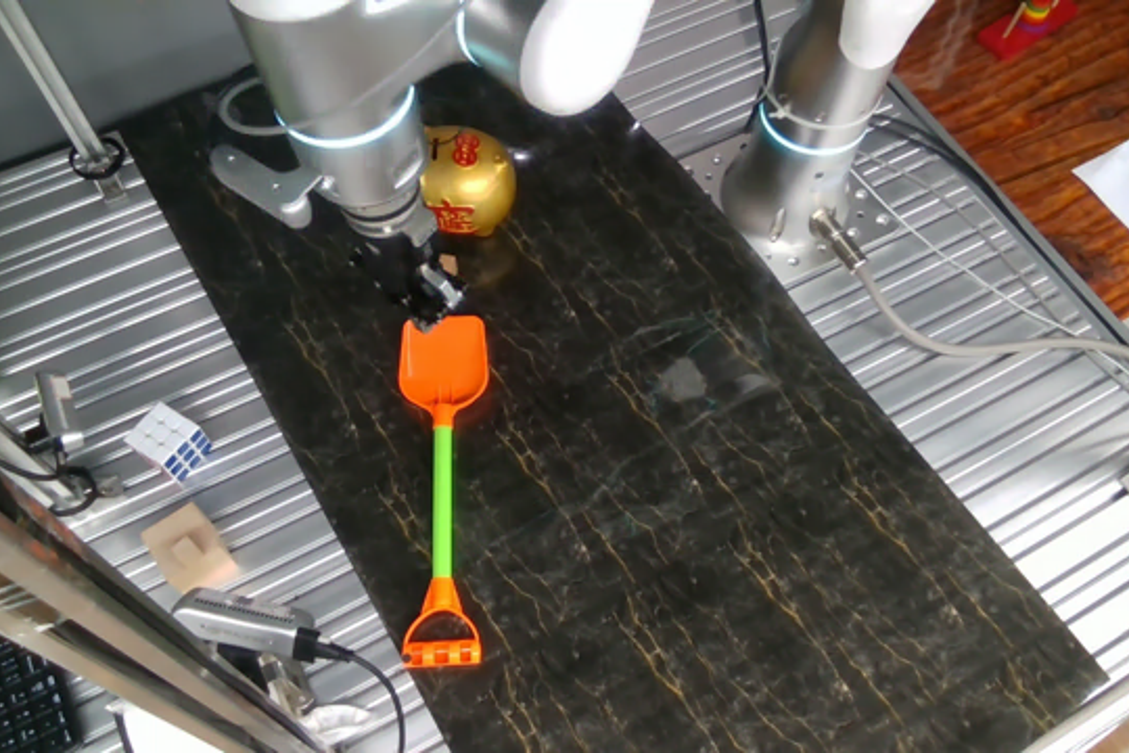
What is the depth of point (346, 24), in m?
0.593
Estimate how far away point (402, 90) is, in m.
0.676
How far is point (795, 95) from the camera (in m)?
1.027
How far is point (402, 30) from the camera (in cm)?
62.1
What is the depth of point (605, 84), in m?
0.645
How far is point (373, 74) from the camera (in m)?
0.637
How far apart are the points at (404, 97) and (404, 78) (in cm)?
1.3
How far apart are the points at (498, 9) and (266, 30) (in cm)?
14.3
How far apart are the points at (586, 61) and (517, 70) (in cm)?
4.4
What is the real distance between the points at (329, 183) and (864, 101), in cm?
59.7
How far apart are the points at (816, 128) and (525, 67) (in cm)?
53.8
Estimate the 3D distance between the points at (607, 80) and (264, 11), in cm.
21.9
